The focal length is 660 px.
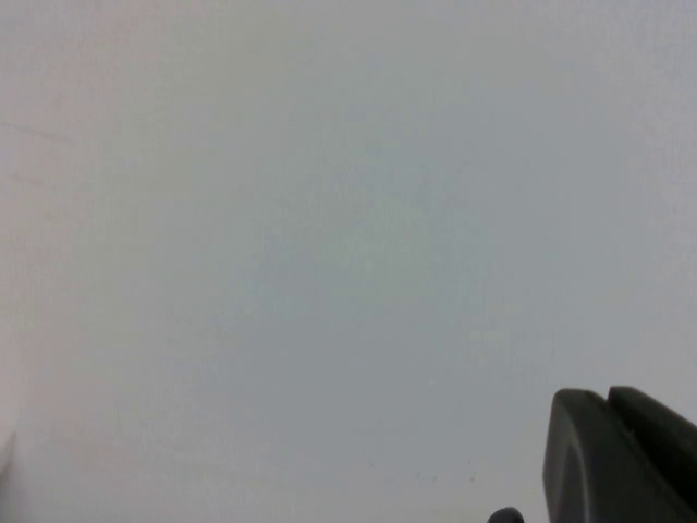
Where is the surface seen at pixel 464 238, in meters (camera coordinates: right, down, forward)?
(0.123, -0.034, 0.676)

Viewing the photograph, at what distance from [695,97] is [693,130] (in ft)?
0.108

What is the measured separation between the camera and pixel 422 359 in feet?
2.279

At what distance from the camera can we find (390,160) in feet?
2.141

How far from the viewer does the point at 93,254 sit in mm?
629

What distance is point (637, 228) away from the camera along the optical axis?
2.300 feet

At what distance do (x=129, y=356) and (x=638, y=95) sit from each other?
0.574 meters

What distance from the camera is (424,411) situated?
2.320 feet

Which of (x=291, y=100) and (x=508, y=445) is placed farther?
(x=508, y=445)

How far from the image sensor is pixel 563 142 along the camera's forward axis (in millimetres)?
671

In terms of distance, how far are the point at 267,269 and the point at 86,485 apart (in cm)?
28.2

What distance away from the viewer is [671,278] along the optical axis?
0.717 meters

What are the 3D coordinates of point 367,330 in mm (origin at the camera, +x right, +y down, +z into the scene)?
(24, 62, 680)

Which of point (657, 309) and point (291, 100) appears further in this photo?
point (657, 309)

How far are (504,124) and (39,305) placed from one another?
485mm

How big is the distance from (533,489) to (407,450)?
6.17 inches

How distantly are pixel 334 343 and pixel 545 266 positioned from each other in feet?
0.773

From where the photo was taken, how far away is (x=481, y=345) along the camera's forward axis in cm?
70.1

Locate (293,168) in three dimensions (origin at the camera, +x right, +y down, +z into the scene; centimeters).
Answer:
(-5.0, -10.0, 64.4)

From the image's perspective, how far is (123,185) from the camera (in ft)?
2.046
